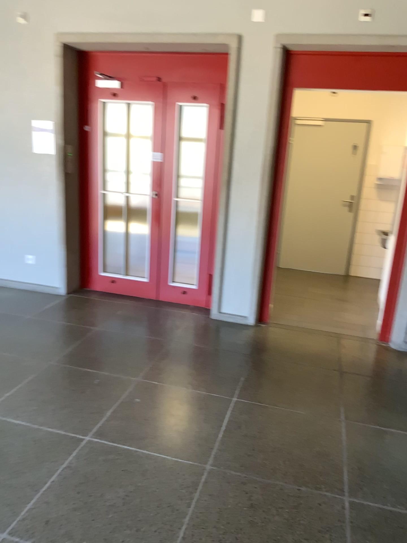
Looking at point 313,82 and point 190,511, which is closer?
point 190,511

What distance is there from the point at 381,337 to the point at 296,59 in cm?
242

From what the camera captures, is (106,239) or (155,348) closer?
(155,348)

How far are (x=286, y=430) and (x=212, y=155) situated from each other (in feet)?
8.54

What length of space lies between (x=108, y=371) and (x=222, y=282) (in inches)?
58.6

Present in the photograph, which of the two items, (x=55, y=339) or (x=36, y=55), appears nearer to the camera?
(x=55, y=339)

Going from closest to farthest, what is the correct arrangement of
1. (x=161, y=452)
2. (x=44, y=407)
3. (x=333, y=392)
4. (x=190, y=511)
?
(x=190, y=511) → (x=161, y=452) → (x=44, y=407) → (x=333, y=392)

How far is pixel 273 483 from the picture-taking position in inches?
86.3

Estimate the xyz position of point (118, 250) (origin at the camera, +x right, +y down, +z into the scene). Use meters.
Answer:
(-0.89, -0.16, 4.79)

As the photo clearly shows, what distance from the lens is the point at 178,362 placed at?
338 centimetres

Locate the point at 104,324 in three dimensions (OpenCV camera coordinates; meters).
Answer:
(-0.87, 0.52, 3.99)

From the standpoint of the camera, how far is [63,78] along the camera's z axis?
167 inches

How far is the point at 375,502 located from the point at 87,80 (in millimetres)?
4156

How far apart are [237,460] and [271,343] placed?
5.19 ft

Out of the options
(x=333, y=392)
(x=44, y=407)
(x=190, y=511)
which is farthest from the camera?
(x=333, y=392)

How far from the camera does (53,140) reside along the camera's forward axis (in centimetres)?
440

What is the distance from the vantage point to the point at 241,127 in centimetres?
388

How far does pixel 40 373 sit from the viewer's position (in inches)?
122

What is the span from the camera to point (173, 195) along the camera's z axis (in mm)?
4438

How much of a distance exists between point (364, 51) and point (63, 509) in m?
3.64

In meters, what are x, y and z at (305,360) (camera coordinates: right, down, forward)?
(0.80, 0.74, 3.55)

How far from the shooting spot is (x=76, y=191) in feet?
15.1

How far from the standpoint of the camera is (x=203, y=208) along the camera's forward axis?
4.39m
